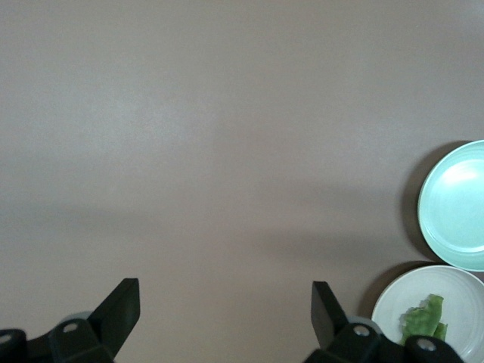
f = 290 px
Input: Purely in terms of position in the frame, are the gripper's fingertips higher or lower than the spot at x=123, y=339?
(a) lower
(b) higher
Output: b
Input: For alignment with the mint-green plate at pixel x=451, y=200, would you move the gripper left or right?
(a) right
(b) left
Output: a
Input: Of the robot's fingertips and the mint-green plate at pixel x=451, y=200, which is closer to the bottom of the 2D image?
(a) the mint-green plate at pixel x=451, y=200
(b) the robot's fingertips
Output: b
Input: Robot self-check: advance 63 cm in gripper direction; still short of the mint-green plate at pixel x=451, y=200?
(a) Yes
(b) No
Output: b
